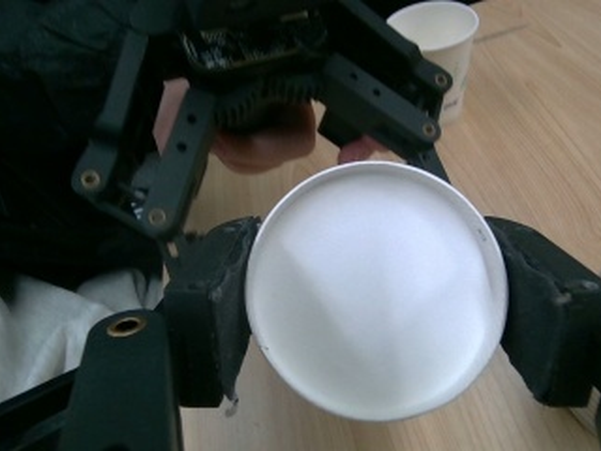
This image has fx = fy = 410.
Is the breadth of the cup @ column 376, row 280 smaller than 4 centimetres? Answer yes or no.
no

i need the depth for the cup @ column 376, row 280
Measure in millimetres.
82

